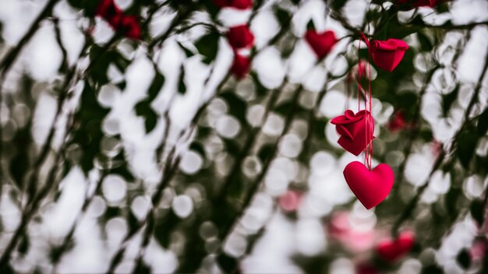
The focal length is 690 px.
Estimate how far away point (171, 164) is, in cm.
98.6
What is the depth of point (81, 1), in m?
0.90
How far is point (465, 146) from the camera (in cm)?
84.1
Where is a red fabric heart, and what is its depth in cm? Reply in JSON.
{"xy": [369, 182], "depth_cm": 74.3}
